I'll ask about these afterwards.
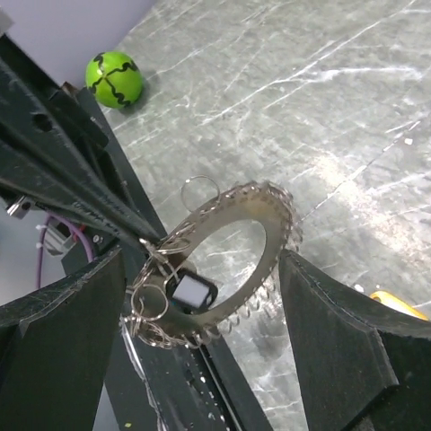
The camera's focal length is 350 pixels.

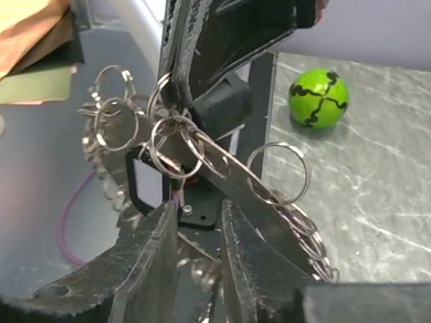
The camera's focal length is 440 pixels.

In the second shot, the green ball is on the right.
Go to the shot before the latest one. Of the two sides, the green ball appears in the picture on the left.
